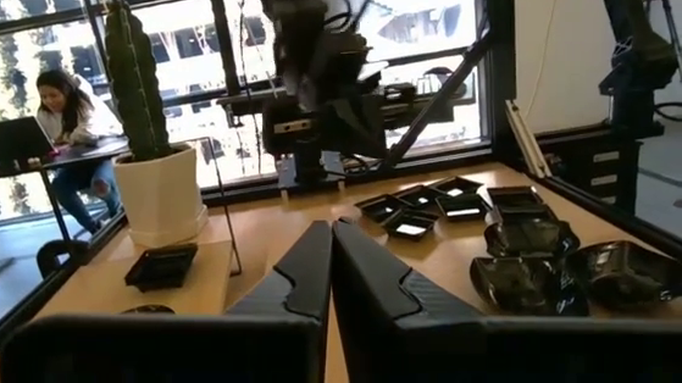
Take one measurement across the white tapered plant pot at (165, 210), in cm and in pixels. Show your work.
Real span ≈ 11.8 cm
Opposite edges: (123, 204), (199, 189)
Span in pixels = √((199 - 123)² + (204 - 189)²) = 77 px
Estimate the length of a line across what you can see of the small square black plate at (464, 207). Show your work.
Real span ≈ 6.4 cm
Opposite edges: (441, 210), (485, 204)
Span in pixels = √((485 - 441)² + (210 - 204)²) = 44 px
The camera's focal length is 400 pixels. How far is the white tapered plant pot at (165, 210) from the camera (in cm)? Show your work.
Distance = focal length · real span / span in pixels = 400 · 11.8 / 77 = 61.3 cm
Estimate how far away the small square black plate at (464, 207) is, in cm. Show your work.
Distance = focal length · real span / span in pixels = 400 · 6.4 / 44 = 58.2 cm
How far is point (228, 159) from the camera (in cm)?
335.0
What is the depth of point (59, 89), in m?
2.368
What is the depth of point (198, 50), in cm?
319.5
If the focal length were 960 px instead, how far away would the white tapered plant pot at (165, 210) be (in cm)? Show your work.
Distance = focal length · real span / span in pixels = 960 · 11.8 / 77 = 147.1 cm
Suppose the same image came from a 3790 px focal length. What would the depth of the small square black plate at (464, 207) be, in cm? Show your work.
Distance = focal length · real span / span in pixels = 3790 · 6.4 / 44 = 551.3 cm
